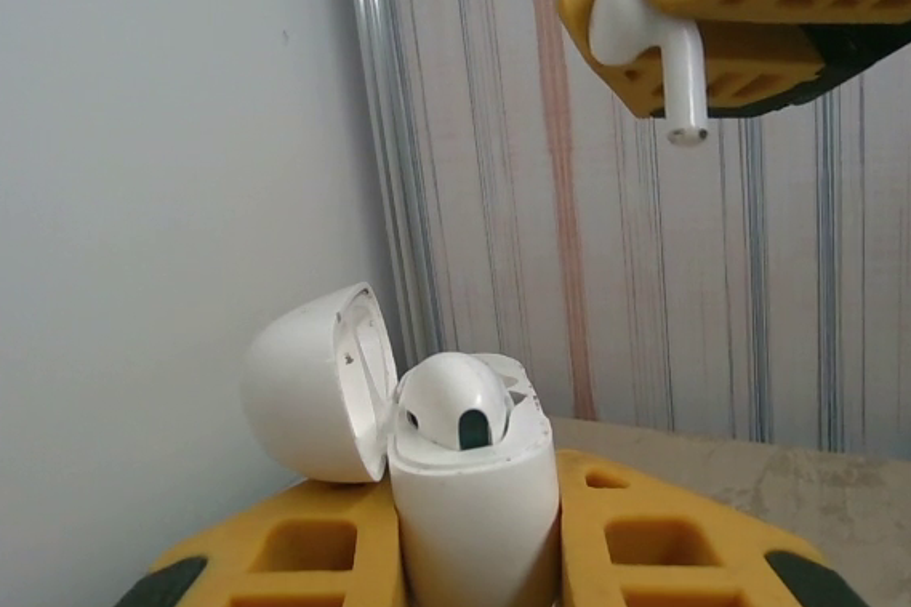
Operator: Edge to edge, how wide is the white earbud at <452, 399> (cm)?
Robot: Edge to edge, the white earbud at <452, 399> spans 1.4 centimetres.
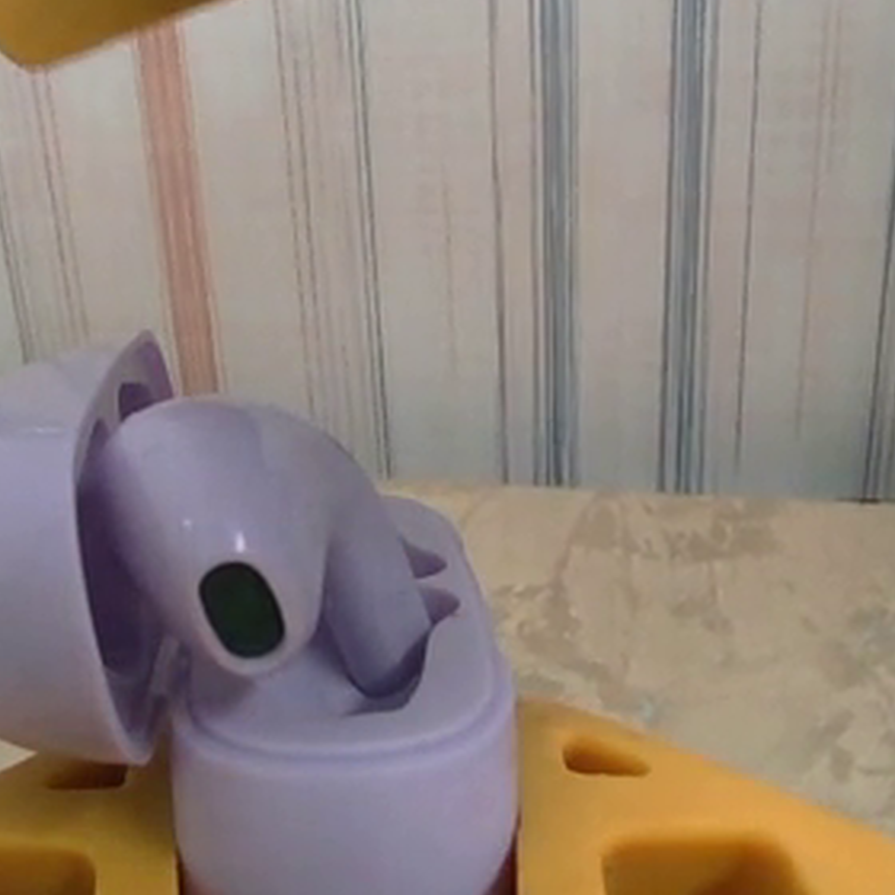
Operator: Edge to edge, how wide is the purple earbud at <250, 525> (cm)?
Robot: Edge to edge, the purple earbud at <250, 525> spans 2.0 centimetres.
